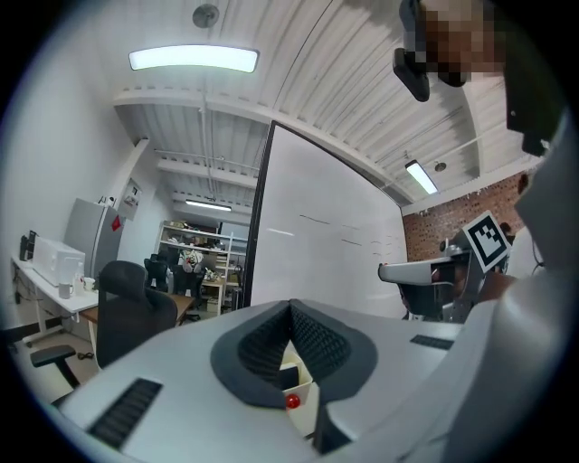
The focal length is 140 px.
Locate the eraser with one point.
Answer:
(289, 373)

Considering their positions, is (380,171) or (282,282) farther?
(380,171)

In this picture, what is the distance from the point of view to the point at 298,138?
1.675 feet

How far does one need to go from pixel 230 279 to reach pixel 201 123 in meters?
4.04

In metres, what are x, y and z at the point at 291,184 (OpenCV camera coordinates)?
(0.006, -0.150, 0.434)

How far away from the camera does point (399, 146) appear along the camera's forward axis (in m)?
1.71

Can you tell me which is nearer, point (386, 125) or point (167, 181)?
point (386, 125)

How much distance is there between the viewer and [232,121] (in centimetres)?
158.6

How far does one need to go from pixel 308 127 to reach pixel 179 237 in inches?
183.42

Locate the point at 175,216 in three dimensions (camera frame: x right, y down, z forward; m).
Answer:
(-4.101, -0.472, 4.071)

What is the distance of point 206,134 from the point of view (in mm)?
1733

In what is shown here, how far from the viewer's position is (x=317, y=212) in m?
0.47

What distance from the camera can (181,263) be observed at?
183.9cm

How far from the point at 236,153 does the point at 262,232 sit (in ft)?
8.24

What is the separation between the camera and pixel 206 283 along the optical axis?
2539 millimetres

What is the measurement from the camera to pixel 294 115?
152.1 centimetres

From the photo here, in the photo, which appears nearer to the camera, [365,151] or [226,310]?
[365,151]

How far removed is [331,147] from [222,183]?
8.916ft
